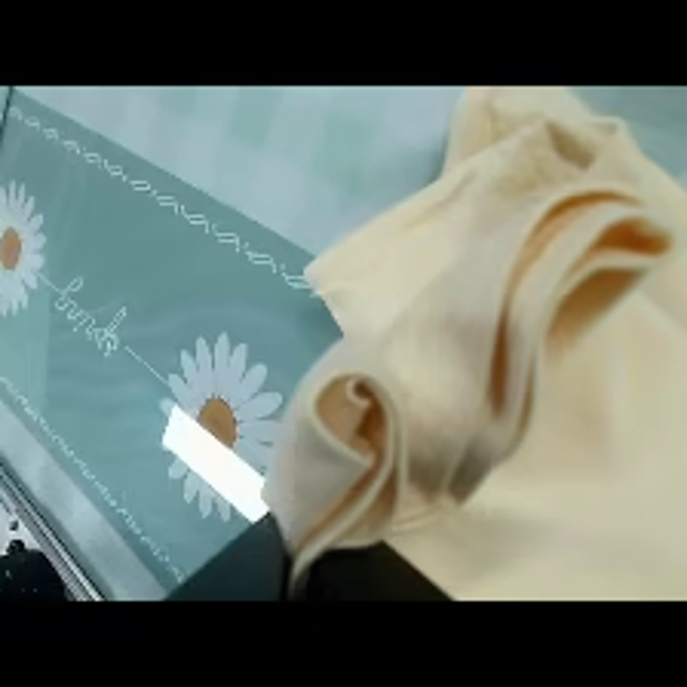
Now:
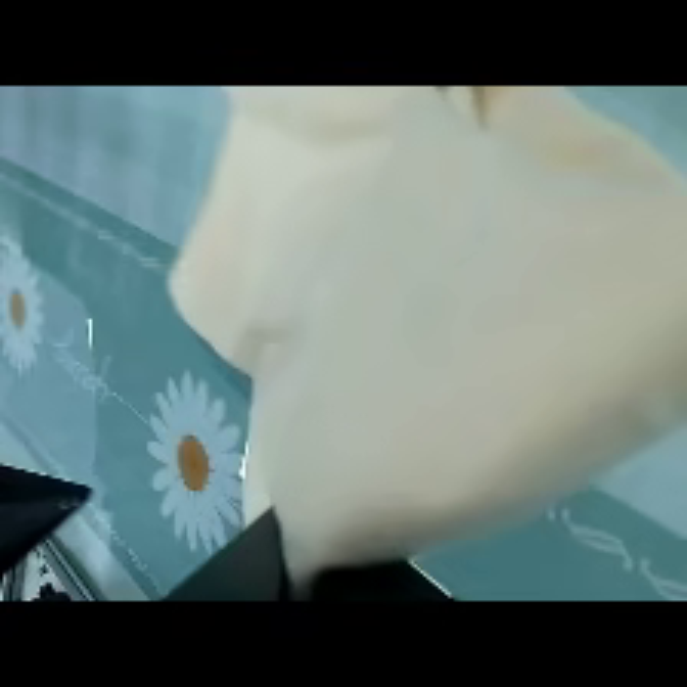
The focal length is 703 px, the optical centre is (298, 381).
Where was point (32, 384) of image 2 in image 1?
[17, 329]
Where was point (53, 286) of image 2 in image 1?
[62, 229]
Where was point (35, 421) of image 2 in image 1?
[16, 368]
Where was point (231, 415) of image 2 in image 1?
[273, 383]
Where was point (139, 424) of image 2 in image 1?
[153, 381]
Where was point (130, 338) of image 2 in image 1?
[155, 293]
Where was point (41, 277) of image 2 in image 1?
[46, 218]
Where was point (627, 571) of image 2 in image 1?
out of view
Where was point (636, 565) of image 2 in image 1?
out of view
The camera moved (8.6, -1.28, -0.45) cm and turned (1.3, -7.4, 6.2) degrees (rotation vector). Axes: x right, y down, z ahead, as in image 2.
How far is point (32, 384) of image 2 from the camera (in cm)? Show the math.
Match in image 1: (17, 329)
Lens distortion: small
With the camera's turn undone = (17, 329) rotated by (-1.3, 7.4, -6.2) degrees = (115, 371)
Parallax in x = 115 − 32 = 83 px
Pixels from centre = 115 − 298 = -183 px
Depth = (focal length × move right − pixels from centre × move ahead) ÷ parallax = (703 × 8.6 − (-183) × (-0.45)) ÷ 83 = (6045.8 − 82.35) ÷ 83 = 5963.45 ÷ 83 = 71.8 cm
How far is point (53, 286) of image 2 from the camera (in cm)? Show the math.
Match in image 1: (62, 229)
Lens distortion: small
With the camera's turn undone = (62, 229) rotated by (-1.3, 7.4, -6.2) degrees = (147, 271)
Parallax in x = 147 − 53 = 94 px
Pixels from centre = 147 − 298 = -151 px
Depth = (focal length × move right − pixels from centre × move ahead) ÷ parallax = (703 × 8.6 − (-151) × (-0.45)) ÷ 94 = (6045.8 − 67.95) ÷ 94 = 5977.85 ÷ 94 = 63.6 cm
